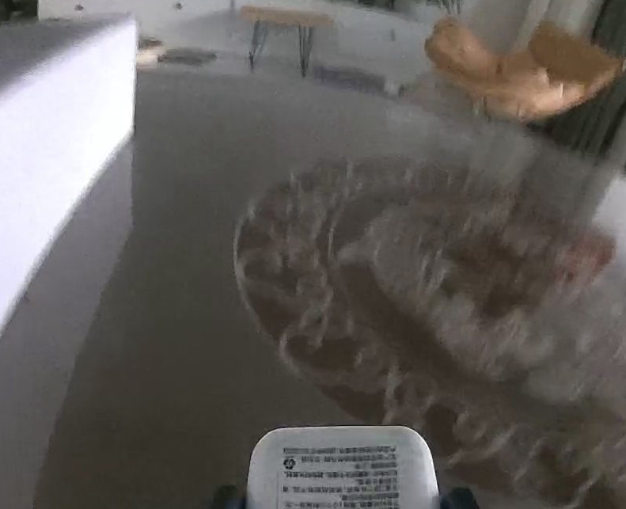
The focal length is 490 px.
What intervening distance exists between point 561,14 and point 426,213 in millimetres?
2820

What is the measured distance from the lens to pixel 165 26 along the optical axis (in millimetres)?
2552

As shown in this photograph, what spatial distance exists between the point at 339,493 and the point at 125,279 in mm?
181

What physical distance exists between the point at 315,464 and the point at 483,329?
18.2 centimetres

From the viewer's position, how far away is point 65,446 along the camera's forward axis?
16.3 cm

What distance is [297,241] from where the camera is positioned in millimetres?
300

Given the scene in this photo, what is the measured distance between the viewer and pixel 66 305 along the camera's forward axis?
0.733ft

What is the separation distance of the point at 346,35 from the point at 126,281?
8.844 ft

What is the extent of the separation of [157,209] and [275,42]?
2595 mm

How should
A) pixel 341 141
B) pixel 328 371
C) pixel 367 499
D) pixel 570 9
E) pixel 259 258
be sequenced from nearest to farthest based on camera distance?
pixel 367 499 → pixel 328 371 → pixel 259 258 → pixel 341 141 → pixel 570 9

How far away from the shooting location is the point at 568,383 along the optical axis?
0.24 meters

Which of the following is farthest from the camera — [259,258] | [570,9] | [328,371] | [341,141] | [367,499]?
[570,9]

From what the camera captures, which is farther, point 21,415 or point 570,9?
point 570,9

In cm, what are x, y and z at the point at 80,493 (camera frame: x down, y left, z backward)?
(8.2, 8.7, -14.9)

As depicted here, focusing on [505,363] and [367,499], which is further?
[505,363]

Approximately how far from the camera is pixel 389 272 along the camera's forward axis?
29.1 centimetres

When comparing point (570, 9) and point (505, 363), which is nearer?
point (505, 363)

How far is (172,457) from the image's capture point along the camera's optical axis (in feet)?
0.55

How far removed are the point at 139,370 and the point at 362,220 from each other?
7.37 inches

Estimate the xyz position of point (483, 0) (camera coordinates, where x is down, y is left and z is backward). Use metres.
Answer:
(-1.626, -0.981, -2.599)

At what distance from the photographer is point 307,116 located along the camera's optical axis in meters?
0.49

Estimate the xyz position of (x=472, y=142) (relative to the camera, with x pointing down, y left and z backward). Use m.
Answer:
(-0.137, -0.179, -0.538)

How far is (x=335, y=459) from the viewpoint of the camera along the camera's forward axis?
0.367 ft
